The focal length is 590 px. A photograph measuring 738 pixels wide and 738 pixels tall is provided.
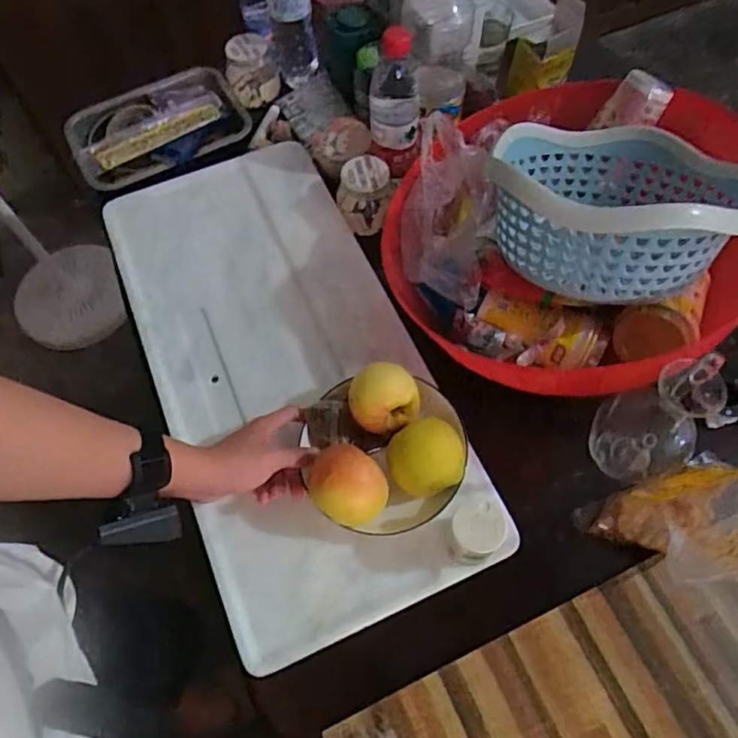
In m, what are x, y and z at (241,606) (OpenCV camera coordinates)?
(-0.124, 0.230, 0.571)

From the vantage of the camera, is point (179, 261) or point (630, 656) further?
point (179, 261)

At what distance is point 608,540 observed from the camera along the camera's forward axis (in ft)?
2.036

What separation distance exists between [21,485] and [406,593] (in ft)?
1.159

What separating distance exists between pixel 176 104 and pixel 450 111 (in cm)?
43.5

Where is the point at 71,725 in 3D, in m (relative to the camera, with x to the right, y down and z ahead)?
(-0.206, 0.246, 0.407)

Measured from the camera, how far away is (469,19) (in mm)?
728

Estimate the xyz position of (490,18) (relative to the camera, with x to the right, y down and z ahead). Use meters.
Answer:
(0.187, -0.539, 0.905)

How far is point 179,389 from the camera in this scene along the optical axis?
697mm

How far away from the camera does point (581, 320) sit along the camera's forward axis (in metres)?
0.623

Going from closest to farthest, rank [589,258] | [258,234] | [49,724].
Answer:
1. [49,724]
2. [589,258]
3. [258,234]

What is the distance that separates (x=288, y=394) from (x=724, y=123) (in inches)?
22.30

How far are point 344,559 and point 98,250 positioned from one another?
137.3cm

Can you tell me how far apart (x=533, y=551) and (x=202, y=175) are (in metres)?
0.660

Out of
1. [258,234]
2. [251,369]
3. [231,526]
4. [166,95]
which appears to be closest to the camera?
[231,526]

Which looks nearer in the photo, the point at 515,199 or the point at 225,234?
the point at 515,199

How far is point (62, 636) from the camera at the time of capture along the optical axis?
0.430 meters

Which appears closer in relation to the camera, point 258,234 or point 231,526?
point 231,526

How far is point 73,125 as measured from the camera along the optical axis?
35.23 inches

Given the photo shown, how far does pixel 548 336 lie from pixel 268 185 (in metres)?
0.441

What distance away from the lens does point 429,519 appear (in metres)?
0.578

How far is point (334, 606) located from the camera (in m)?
0.576

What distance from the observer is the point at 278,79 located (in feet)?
3.026
